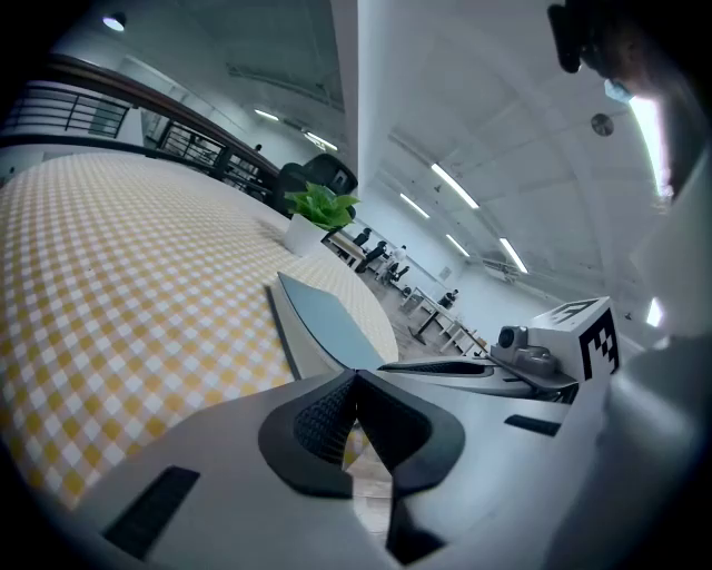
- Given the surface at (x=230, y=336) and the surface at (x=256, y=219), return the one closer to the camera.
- I'd say the surface at (x=230, y=336).
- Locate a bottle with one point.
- I can't find the bottle in this picture.
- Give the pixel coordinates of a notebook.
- (x=327, y=323)
